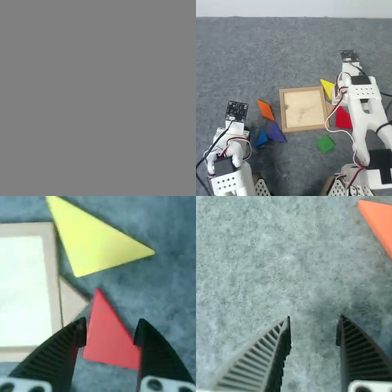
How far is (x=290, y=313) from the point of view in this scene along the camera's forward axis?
6.16 inches

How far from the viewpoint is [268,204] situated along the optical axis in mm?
177

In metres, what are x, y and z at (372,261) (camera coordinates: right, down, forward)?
(0.054, -0.023, 0.144)

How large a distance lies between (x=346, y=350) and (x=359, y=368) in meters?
0.013

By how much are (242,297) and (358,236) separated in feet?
0.328

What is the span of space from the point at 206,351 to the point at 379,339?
13.1cm

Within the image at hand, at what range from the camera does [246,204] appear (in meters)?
0.184

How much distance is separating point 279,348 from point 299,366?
0.053 m

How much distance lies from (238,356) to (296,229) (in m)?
0.108

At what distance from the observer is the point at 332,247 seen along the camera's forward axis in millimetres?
155

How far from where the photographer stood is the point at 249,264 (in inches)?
6.87

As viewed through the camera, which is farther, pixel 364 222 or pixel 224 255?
pixel 224 255

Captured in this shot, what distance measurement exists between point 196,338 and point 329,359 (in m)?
0.110

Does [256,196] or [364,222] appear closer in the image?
[364,222]

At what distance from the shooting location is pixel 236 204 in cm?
18.8

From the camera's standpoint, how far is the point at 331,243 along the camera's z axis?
0.156 m

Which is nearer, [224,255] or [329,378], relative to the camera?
[329,378]

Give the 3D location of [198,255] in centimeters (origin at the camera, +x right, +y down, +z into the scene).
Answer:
(-8.2, -3.3, 19.1)

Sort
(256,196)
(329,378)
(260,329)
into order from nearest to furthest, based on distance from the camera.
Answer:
(329,378) → (260,329) → (256,196)

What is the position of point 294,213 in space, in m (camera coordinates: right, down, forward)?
(0.001, -0.064, 0.169)

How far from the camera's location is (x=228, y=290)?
0.177m

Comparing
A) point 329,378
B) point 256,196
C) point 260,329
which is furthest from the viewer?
point 256,196

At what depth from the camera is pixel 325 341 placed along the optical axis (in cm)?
14.5
